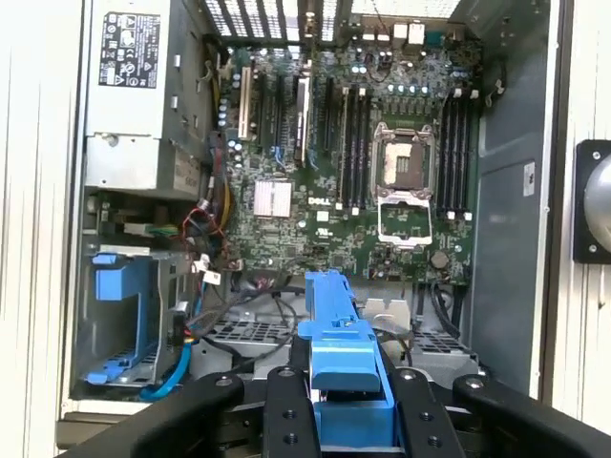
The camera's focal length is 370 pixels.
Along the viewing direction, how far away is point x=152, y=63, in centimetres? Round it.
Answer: It's 32 centimetres away.
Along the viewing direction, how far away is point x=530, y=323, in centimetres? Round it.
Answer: It's 32 centimetres away.
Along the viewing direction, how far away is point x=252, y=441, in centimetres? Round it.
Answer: It's 9 centimetres away.
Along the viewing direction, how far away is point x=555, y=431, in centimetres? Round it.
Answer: It's 8 centimetres away.
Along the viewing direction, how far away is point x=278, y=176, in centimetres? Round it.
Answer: It's 46 centimetres away.
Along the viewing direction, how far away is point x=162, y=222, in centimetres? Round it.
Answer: It's 43 centimetres away.
